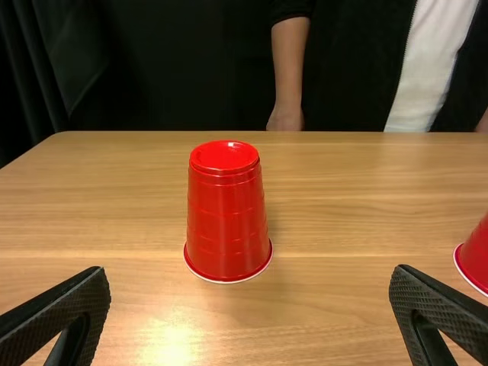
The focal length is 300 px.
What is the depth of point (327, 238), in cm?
34.0
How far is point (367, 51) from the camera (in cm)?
58.3
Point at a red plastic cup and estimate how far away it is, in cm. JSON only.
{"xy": [227, 247], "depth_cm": 26.9}
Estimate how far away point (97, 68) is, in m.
0.626
